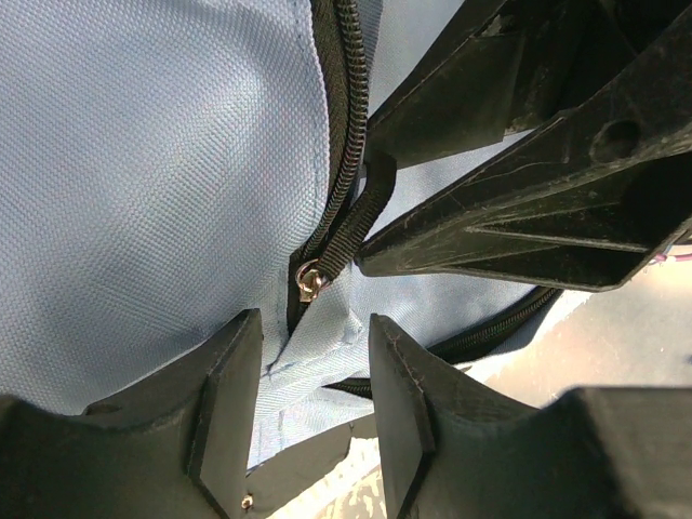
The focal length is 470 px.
Operator: Range to the metal zipper slider at (308,283)?
Robot: In this image, the depth of the metal zipper slider at (308,283) is roughly 143 mm.
Operator: Range to the spot at pixel (252,278)?
Robot: In this image, the depth of the spot at pixel (252,278) is roughly 130 mm.
Operator: Range to the spot at pixel (571,277)?
Robot: In this image, the depth of the spot at pixel (571,277) is roughly 145 mm.
Operator: Range to the spot at pixel (104,309)?
Robot: In this image, the depth of the spot at pixel (104,309) is roughly 111 mm.
Operator: Range to the spot at pixel (641,336)?
Robot: In this image, the depth of the spot at pixel (641,336) is roughly 535 mm.
Operator: Range to the spot at pixel (430,143)?
Robot: In this image, the depth of the spot at pixel (430,143) is roughly 161 mm.
Operator: What's the distance from my viewpoint to the spot at pixel (403,447)?
Robot: The distance between the camera and the spot at pixel (403,447) comes out to 81 mm.
